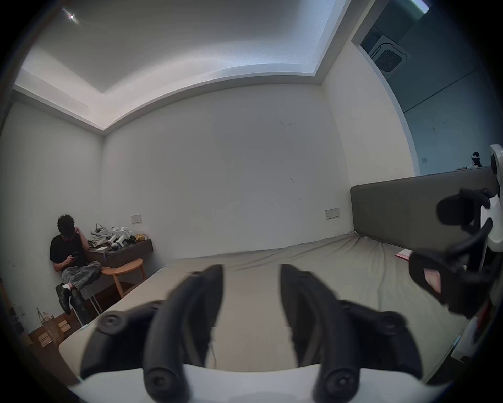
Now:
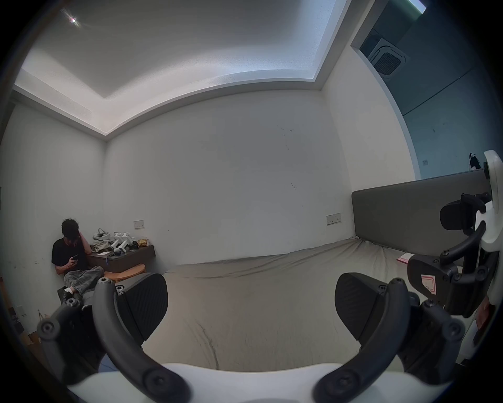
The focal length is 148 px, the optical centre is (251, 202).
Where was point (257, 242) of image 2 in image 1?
[255, 236]
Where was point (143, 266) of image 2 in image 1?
[141, 261]
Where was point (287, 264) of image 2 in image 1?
[285, 258]
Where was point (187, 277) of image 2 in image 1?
[184, 272]
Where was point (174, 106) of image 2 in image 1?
[172, 100]
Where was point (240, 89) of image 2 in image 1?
[238, 83]
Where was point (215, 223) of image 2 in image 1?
[213, 217]
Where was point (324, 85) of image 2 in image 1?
[324, 80]
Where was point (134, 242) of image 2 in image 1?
[132, 237]
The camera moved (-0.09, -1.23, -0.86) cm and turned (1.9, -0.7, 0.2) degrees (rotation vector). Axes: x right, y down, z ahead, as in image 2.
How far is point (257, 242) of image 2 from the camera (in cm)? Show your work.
Same point in image 1: (255, 236)
Lens distortion: small
Corrected for the turn = (255, 236) rotated by (-1.9, 0.7, -0.2) degrees = (257, 241)
Shift in y = 241 − 242 = -1 px, too small to triangulate
Depth by eye ≈ 141.9 cm
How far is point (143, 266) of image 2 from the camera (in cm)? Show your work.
Same point in image 1: (141, 261)
Lens distortion: too large to triangulate
Depth by eye ≈ 107.9 cm
